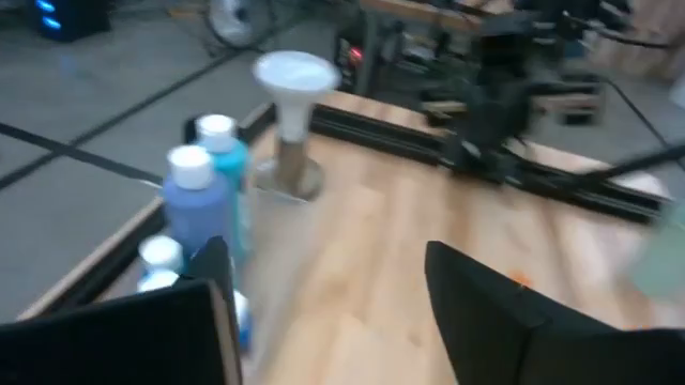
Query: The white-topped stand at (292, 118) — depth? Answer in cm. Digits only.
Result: 41.4
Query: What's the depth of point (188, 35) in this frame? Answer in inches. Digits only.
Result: 122.3
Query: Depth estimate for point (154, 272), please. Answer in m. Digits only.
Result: 0.248
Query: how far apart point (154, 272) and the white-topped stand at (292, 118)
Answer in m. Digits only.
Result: 0.235
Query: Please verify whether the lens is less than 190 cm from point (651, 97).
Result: No
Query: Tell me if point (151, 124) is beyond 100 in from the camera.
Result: No
